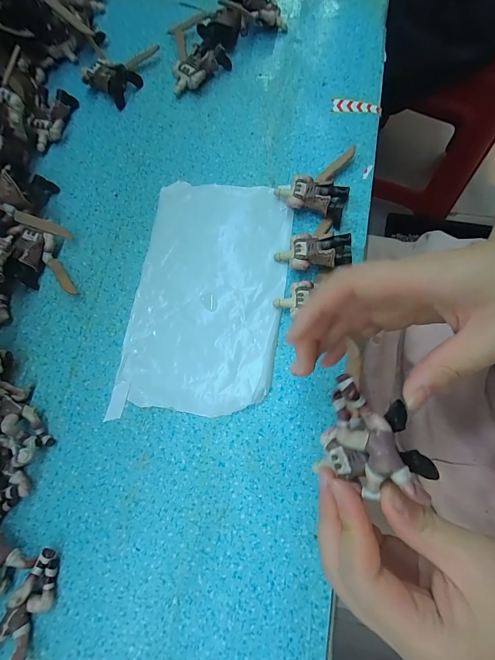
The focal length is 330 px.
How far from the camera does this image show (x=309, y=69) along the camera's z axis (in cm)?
32.0

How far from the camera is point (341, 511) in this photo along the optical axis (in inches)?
6.27

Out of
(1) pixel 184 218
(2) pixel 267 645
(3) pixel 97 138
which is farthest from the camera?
(3) pixel 97 138

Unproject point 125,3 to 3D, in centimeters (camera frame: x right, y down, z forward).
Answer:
(-13.2, -35.4, 35.4)

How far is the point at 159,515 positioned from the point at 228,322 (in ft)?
0.47

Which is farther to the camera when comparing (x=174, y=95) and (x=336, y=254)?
(x=174, y=95)

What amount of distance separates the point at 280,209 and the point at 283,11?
226 millimetres

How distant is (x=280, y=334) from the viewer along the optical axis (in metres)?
0.26

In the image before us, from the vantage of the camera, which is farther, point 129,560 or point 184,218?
point 184,218

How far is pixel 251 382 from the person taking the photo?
9.50 inches

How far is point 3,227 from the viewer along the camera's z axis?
26.7 cm

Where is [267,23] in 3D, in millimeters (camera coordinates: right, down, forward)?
(20, -304, 324)

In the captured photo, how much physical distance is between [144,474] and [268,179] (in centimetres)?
26.1

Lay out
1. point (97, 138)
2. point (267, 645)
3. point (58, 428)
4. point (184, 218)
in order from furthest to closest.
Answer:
point (97, 138) → point (184, 218) → point (58, 428) → point (267, 645)

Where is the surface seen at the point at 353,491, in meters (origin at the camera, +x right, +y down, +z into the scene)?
(0.053, 0.080, 0.162)

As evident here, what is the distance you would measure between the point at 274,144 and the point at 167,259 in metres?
0.15

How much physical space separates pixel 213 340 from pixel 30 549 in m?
0.19

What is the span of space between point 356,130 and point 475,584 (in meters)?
0.34

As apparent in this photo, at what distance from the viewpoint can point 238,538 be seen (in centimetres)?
21.7

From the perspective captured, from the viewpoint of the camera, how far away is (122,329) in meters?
0.26

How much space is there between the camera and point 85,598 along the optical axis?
21.1 centimetres

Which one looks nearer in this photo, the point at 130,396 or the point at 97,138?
the point at 130,396

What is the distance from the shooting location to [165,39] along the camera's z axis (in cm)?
33.5
